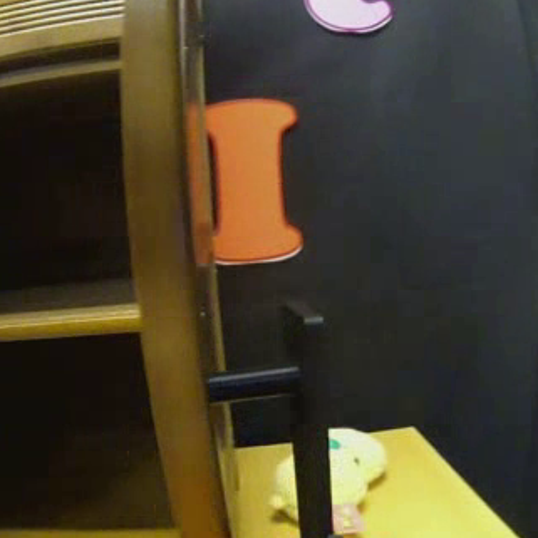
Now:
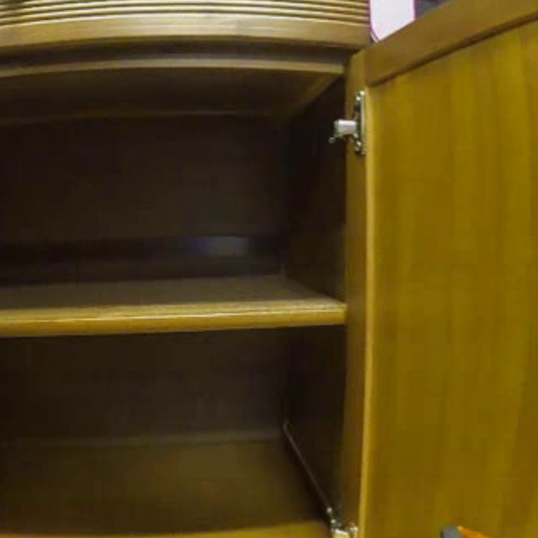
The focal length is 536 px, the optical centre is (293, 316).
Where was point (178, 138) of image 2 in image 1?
[98, 141]
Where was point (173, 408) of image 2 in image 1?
[116, 406]
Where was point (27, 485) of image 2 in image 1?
out of view
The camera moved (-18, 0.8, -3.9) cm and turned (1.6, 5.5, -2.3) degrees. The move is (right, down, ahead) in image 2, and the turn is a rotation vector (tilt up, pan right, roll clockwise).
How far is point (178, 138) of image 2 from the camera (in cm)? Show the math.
Match in image 1: (98, 141)
Lens distortion: too large to triangulate
Estimated depth: about 74.5 cm
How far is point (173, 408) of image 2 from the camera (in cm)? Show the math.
Match in image 1: (116, 406)
Lens distortion: too large to triangulate
Estimated depth: about 82.8 cm
